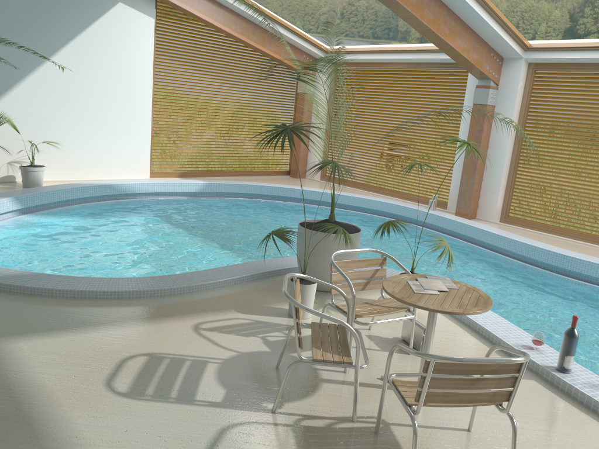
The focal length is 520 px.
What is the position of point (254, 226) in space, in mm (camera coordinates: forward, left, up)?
(8943, 782, -35)

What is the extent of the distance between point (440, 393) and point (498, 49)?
8.32 metres

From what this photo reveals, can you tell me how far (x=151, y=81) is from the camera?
421 inches

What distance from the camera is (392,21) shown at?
17411 mm

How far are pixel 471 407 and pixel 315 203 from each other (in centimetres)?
833

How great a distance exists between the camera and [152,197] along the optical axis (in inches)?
416

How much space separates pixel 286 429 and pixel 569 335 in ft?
7.29

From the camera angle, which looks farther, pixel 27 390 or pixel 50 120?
pixel 50 120

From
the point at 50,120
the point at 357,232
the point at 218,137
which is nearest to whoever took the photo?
the point at 357,232

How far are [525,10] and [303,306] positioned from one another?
631 inches

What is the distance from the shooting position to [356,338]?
9.79 ft

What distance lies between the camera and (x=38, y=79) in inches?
365

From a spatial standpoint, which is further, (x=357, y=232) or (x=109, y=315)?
(x=357, y=232)

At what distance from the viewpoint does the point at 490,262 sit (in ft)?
26.6

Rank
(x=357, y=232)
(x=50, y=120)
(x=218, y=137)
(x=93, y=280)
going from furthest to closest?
(x=218, y=137) > (x=50, y=120) > (x=357, y=232) > (x=93, y=280)

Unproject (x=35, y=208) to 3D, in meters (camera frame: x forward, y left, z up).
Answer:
(8.50, 4.32, 0.26)

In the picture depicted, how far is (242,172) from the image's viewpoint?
42.6 feet

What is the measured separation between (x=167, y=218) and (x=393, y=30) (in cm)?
1202

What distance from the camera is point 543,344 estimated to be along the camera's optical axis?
4.16m

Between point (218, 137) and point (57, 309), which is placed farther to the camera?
point (218, 137)

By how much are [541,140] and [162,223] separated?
705 centimetres

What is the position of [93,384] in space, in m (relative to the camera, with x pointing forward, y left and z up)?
(3.23, 1.29, -1.00)

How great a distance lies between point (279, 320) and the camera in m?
4.48
